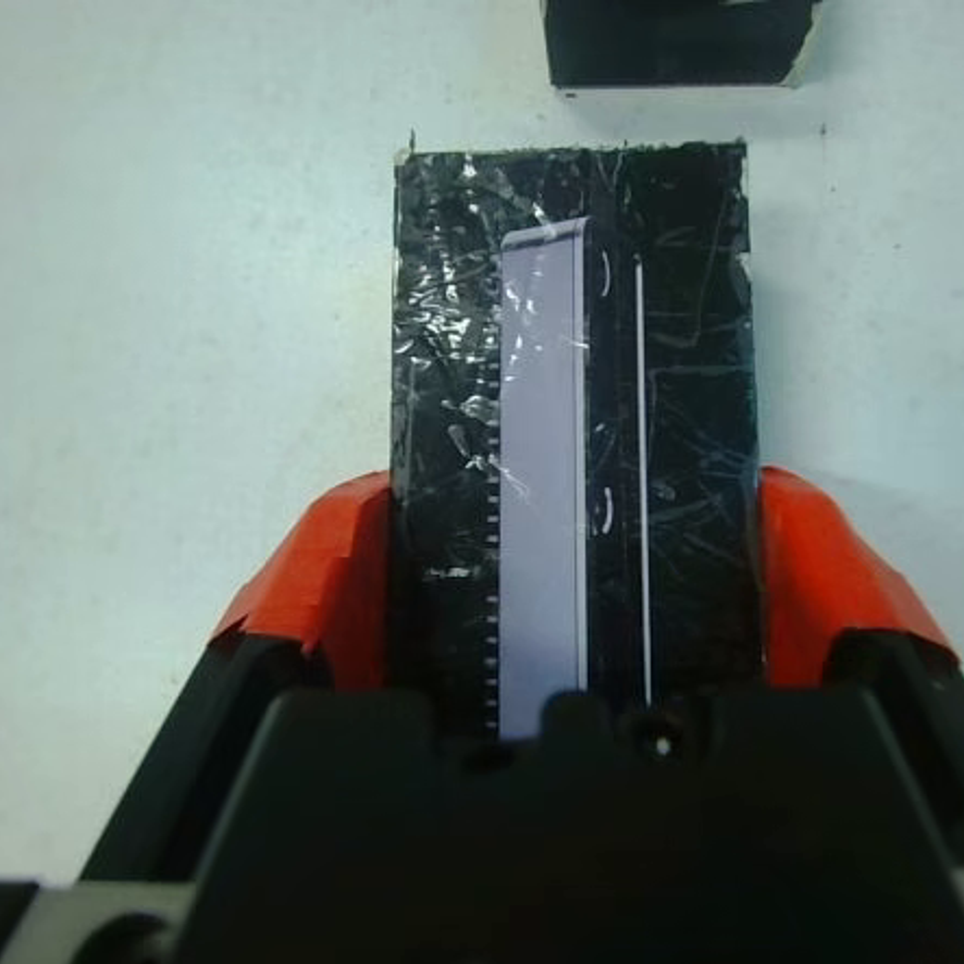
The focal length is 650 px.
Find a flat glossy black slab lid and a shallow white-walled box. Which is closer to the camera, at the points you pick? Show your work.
Flat glossy black slab lid: at (571, 438), depth ≈ 10.7 cm
Shallow white-walled box: at (680, 38), depth ≈ 12.7 cm
Depths: 10.7 < 12.7
Answer: flat glossy black slab lid
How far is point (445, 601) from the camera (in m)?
0.11
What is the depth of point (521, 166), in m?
0.11
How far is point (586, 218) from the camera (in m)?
0.11
